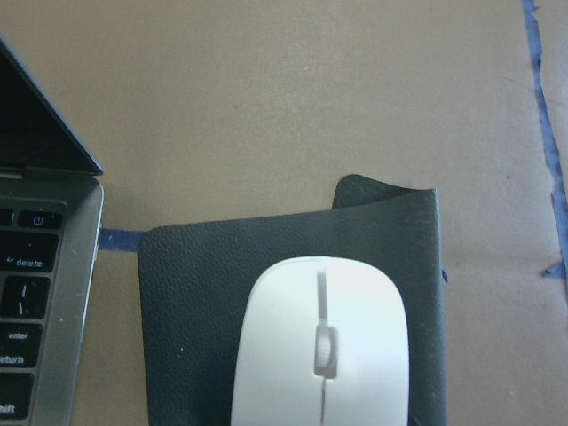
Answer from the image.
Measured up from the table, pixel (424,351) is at 1.6 cm.
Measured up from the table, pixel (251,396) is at 2.9 cm.
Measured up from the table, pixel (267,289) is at 2.6 cm.
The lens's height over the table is 19.6 cm.
